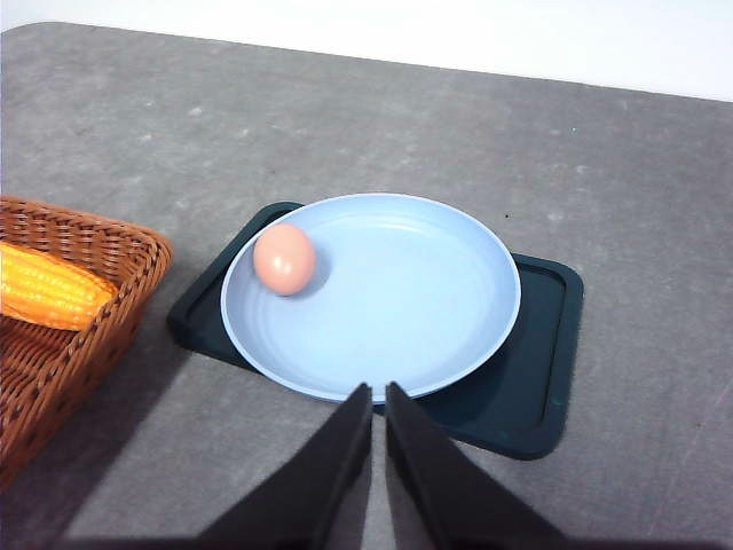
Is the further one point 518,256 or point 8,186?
point 8,186

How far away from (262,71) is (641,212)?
1.617 ft

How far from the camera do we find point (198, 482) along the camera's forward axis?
28.4 cm

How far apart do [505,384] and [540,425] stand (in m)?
0.03

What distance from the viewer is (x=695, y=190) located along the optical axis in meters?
0.48

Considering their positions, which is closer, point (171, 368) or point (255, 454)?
point (255, 454)

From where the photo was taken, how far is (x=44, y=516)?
271 millimetres

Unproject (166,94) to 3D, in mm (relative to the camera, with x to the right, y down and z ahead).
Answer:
(-257, -219, 638)

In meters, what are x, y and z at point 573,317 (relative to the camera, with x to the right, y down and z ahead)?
(0.136, 0.031, 0.358)

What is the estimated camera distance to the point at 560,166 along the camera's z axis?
0.51 metres

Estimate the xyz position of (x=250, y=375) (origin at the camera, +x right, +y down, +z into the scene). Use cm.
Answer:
(-8.2, 6.6, 33.6)

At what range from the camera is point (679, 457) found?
0.29m

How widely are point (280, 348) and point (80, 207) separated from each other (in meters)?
0.27

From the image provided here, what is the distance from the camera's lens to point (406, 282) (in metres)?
0.38

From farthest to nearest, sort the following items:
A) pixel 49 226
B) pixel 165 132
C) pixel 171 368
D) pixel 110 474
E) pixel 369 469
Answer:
1. pixel 165 132
2. pixel 49 226
3. pixel 171 368
4. pixel 110 474
5. pixel 369 469

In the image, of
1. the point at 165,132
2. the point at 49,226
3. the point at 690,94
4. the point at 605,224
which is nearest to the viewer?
the point at 49,226

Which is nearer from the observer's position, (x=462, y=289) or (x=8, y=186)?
(x=462, y=289)

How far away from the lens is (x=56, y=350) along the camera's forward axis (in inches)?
13.39

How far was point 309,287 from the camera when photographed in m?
0.38

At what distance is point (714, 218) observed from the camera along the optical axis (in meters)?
0.45

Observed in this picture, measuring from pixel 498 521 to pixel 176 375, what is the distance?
306 mm

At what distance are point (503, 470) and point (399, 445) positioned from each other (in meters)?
0.22

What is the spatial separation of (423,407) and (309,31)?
591 mm
